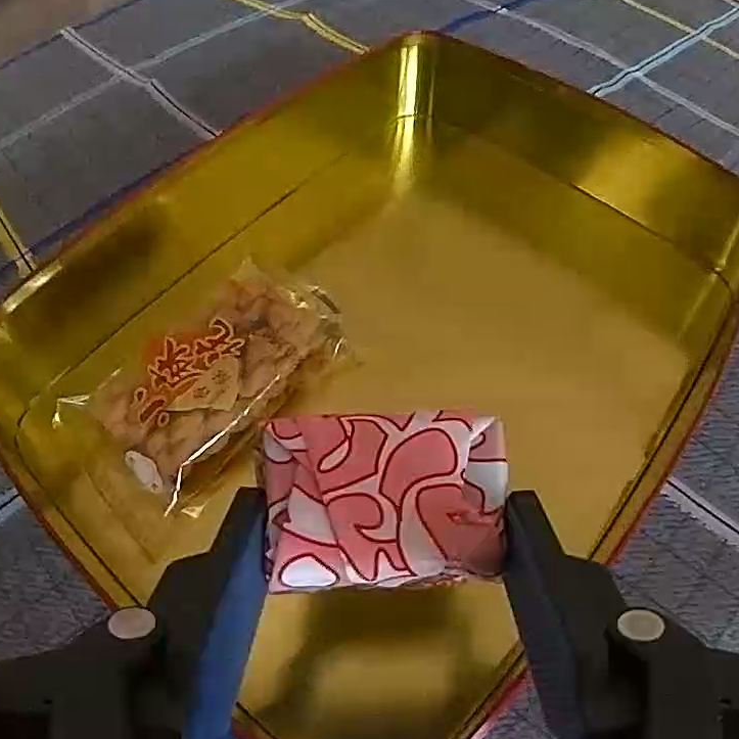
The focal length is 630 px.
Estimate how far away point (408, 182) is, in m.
0.267
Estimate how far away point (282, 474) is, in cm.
11.2
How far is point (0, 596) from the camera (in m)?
0.159
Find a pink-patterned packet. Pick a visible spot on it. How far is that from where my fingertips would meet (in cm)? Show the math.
Where the fingertips would meet: pixel (389, 511), depth ≈ 12.9 cm
Pink-patterned packet: pixel (375, 499), depth ≈ 11.1 cm
Ahead = object depth - fingertip depth = 11.1 - 12.9 = -1.8 cm
Right of the fingertips ≈ -0.3 cm
Down from the fingertips ≈ -0.7 cm
Straight-line distance = √(ahead² + right² + down²) = √((-1.8)² + (-0.3)² + (-0.7)²) = 2.0 cm
